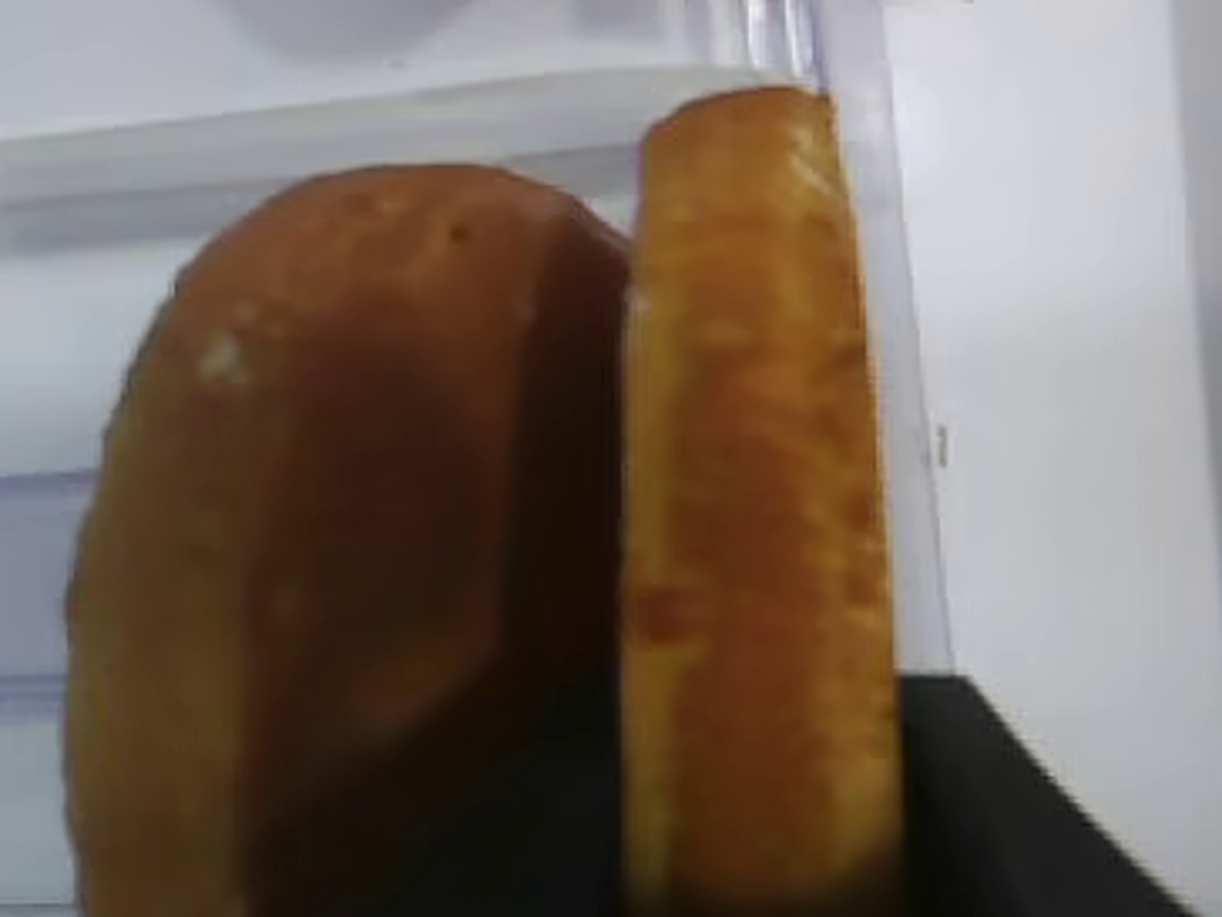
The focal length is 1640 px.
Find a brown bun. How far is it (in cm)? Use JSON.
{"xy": [763, 727], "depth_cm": 9.7}
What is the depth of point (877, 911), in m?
0.098
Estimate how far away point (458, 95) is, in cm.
20.5
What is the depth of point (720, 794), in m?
0.096
